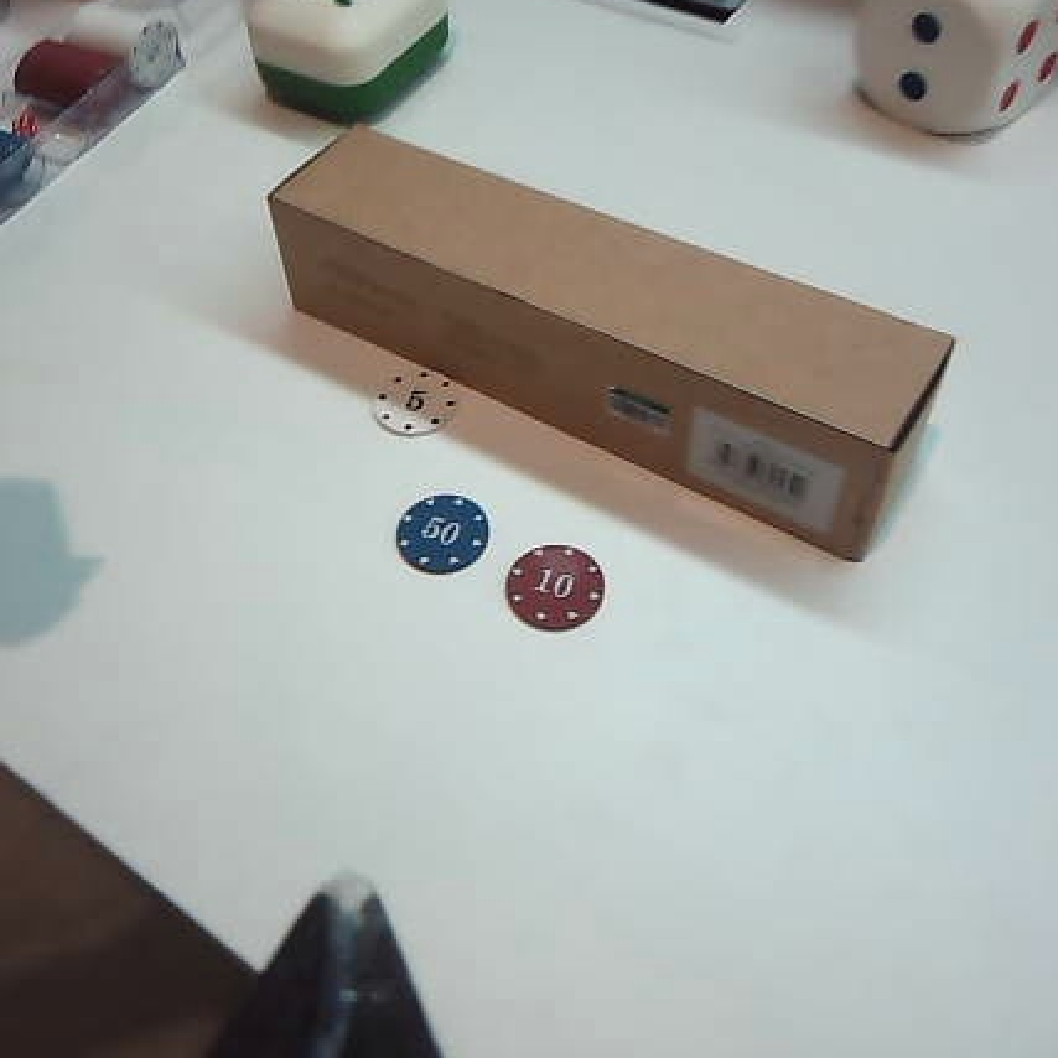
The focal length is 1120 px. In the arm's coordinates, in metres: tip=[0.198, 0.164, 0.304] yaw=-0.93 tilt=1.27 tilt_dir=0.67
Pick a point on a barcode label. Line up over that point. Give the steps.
Barcode label: at (737, 457)
Where the gripper would land: below the image
Offset right in the image ≈ 0.094 m
Offset up in the image ≈ 0.257 m
Image right, in the arm's axes = (cos(yaw), sin(yaw)) = (cos(-0.93), sin(-0.93)) = (0.598, -0.802)
Image up, in the arm's axes = (-sin(yaw), cos(yaw)) = (0.802, 0.598)
Move = offset right × image right + offset up × image up = 0.094 × (0.598, -0.802) + 0.257 × (0.802, 0.598) = (0.262, 0.078) m
Goal = tip + move = (0.198, 0.164) + (0.262, 0.078) = (0.460, 0.242) m
Distance to move = √(0.262² + 0.078²) = 0.273 m
Lined up before the move (within 0.02 m)? 0.273 ≥ 0.02, so no
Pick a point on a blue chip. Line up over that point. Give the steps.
Blue chip: at (444, 531)
Where the gripper would land: below the image
Offset right in the image ≈ -0.023 m
Offset up in the image ≈ 0.249 m
Image right, in the arm's axes = (cos(yaw), sin(yaw)) = (cos(-0.93), sin(-0.93)) = (0.598, -0.802)
Image up, in the arm's axes = (-sin(yaw), cos(yaw)) = (0.802, 0.598)
Move = offset right × image right + offset up × image up = -0.023 × (0.598, -0.802) + 0.249 × (0.802, 0.598) = (0.186, 0.167) m
Goal = tip + move = (0.198, 0.164) + (0.186, 0.167) = (0.384, 0.331) m
Distance to move = √(0.186² + 0.167²) = 0.250 m
Lined up before the move (within 0.02 m)? 0.250 ≥ 0.02, so no
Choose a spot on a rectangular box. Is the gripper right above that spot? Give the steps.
Rectangular box: at (764, 390)
Where the gripper would land: below the image
Offset right in the image ≈ 0.101 m
Offset up in the image ≈ 0.257 m
Image right, in the arm's axes = (cos(yaw), sin(yaw)) = (cos(-0.93), sin(-0.93)) = (0.598, -0.802)
Image up, in the arm's axes = (-sin(yaw), cos(yaw)) = (0.802, 0.598)
Move = offset right × image right + offset up × image up = 0.101 × (0.598, -0.802) + 0.257 × (0.802, 0.598) = (0.267, 0.073) m
Goal = tip + move = (0.198, 0.164) + (0.267, 0.073) = (0.465, 0.237) m
Distance to move = √(0.267² + 0.073²) = 0.277 m
Lined up (within 0.02 m)? 0.277 ≥ 0.02, so no
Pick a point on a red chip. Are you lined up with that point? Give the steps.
Red chip: at (553, 581)
Where the gripper would land: below the image
Offset right in the image ≈ 0.021 m
Offset up in the image ≈ 0.222 m
Image right, in the arm's axes = (cos(yaw), sin(yaw)) = (cos(-0.93), sin(-0.93)) = (0.598, -0.802)
Image up, in the arm's axes = (-sin(yaw), cos(yaw)) = (0.802, 0.598)
Move = offset right × image right + offset up × image up = 0.021 × (0.598, -0.802) + 0.222 × (0.802, 0.598) = (0.191, 0.116) m
Goal = tip + move = (0.198, 0.164) + (0.191, 0.116) = (0.389, 0.280) m
Distance to move = √(0.191² + 0.116²) = 0.223 m
Lined up (within 0.02 m)? 0.223 ≥ 0.02, so no
